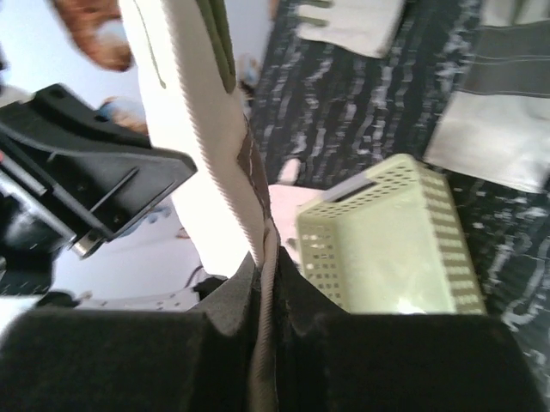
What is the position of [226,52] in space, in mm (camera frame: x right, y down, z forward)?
(-18, -56, 120)

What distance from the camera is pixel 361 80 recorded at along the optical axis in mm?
544

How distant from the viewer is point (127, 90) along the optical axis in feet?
2.397

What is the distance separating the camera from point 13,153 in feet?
0.662

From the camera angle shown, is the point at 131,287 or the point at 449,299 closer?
the point at 449,299

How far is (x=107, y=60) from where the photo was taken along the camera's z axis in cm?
69.2

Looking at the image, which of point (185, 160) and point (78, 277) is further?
point (78, 277)

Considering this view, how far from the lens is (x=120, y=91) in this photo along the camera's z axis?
2.374ft

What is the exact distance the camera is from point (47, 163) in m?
0.207

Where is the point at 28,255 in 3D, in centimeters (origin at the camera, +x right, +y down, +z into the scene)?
(-21.4, 4.0, 28.9)

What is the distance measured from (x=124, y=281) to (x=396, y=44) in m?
0.799

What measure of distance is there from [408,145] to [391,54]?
0.149 m

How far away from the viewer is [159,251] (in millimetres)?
890

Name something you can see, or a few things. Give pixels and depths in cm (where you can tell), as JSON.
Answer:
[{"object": "glove", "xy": [193, 129]}, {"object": "basket", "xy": [387, 249], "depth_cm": 46.7}]

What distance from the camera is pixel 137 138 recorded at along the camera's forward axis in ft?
0.679

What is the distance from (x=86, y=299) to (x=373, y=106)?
768 mm

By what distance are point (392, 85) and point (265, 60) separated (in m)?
0.404

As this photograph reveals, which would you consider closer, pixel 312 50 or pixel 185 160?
pixel 185 160
